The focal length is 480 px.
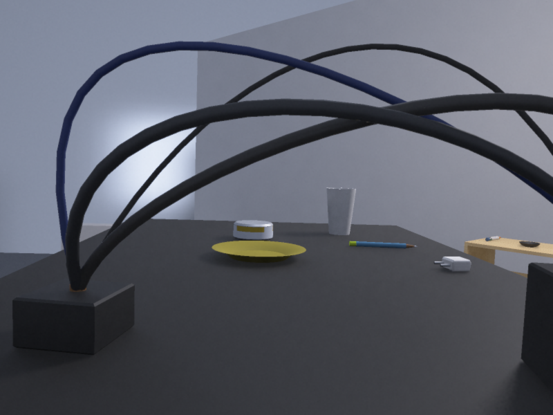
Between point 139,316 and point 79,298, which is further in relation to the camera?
point 139,316

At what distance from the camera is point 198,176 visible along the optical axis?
0.369 meters

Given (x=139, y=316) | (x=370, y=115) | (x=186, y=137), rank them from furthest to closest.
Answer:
(x=139, y=316) → (x=186, y=137) → (x=370, y=115)

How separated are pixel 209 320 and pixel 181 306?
0.187ft

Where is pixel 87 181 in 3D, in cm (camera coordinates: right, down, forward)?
(-13.8, -1.9, 35.2)

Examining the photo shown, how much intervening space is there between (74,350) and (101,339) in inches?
0.86

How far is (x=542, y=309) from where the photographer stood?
1.206 feet

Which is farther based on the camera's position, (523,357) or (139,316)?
(139,316)

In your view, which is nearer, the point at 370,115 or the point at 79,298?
the point at 370,115

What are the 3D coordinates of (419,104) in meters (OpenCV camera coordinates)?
(0.096, -0.069, 0.325)

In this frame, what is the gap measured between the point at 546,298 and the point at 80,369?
1.156ft

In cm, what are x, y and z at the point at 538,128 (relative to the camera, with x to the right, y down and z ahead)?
(21.8, -6.6, 40.4)

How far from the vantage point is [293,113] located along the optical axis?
1.036ft

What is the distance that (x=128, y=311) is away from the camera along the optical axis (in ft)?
1.460

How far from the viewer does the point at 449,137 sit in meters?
0.319

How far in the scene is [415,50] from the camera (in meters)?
0.445

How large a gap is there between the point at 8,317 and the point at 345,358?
0.328m

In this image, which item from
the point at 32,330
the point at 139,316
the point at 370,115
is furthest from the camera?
the point at 139,316

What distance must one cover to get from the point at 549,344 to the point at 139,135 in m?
0.328

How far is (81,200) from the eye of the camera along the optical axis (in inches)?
14.20

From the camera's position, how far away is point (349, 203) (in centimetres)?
113.7

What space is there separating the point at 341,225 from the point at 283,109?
0.847 metres

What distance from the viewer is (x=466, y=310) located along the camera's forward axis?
550 mm
